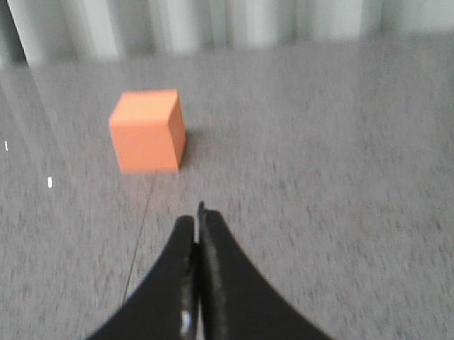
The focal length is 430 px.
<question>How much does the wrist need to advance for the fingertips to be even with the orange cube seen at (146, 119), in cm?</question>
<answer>Approx. 29.2 centimeters.</answer>
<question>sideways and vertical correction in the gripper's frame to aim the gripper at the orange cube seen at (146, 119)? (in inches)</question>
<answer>Shift 1.9 inches to the left and 2.7 inches down.</answer>
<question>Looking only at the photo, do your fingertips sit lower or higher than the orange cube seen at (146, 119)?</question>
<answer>The fingertips are lower in the photo.</answer>
